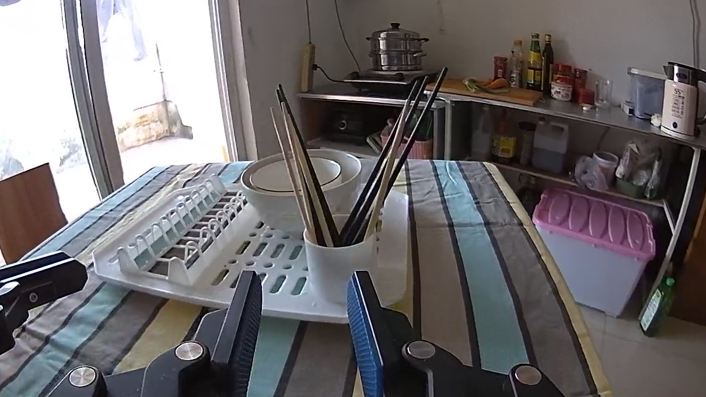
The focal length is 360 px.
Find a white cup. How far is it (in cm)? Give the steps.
Position in the image: (331, 268)
Endpoints: (308, 269), (377, 268)
Apparent size = √((377 - 308)² + (269 - 268)²) = 69 px
Real size ≈ 6.4 cm
Distance from the camera = focal length × real size / apparent size = 360 × 6.4 / 69 = 33.4 cm
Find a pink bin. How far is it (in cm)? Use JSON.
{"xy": [600, 244], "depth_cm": 91.3}
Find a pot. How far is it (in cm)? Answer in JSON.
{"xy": [396, 49], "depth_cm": 145.6}
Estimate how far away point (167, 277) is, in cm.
38.3
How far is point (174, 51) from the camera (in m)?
2.822
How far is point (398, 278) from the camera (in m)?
0.336
